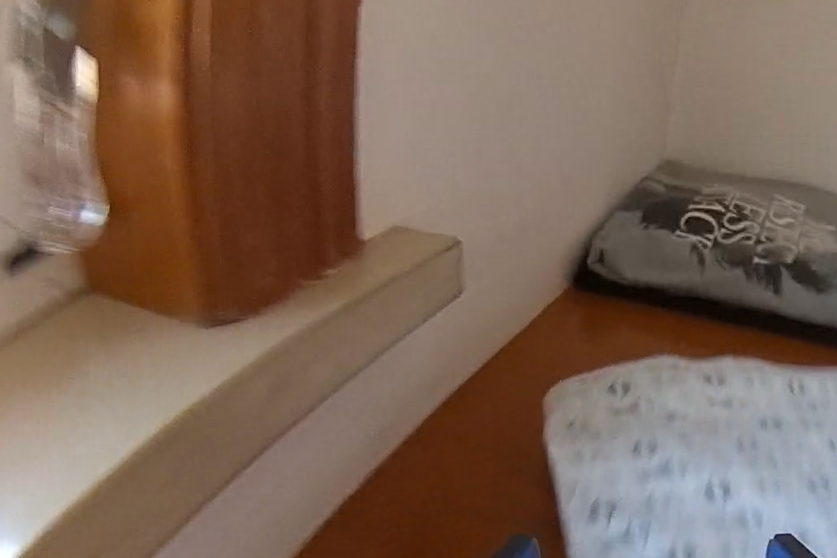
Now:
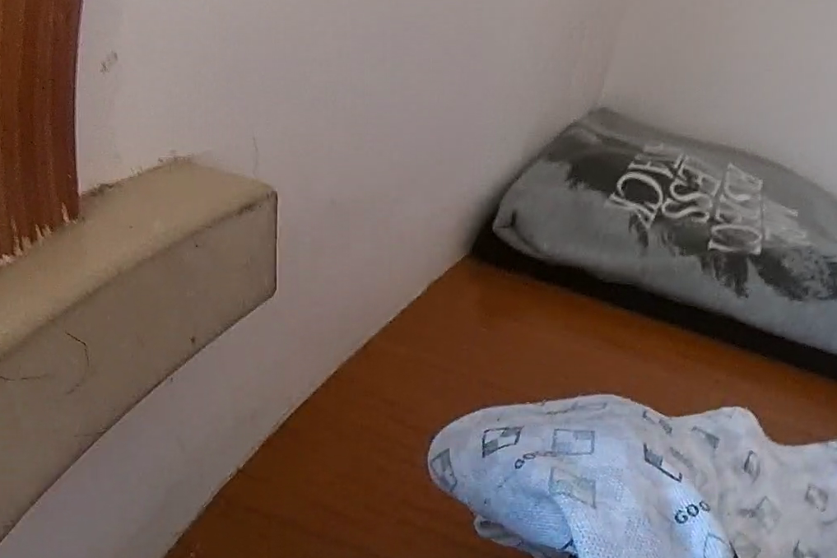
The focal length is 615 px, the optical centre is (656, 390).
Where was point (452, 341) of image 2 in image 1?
[564, 343]
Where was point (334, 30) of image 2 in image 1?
[467, 146]
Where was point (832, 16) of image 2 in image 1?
out of view
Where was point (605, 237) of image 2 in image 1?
[672, 262]
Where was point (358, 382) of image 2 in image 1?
[500, 370]
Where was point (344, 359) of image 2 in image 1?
[489, 356]
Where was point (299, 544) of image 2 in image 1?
[469, 456]
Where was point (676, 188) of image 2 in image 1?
[728, 219]
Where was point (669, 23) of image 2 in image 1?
[713, 81]
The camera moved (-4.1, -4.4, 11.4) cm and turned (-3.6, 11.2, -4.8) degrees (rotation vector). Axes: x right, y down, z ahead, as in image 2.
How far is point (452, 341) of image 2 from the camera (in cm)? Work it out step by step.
In image 1: (564, 343)
Lens distortion: too large to triangulate
Depth ≈ 28.4 cm
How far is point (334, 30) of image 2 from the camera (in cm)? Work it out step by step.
In image 1: (467, 146)
Lens distortion: too large to triangulate
Depth ≈ 14.7 cm
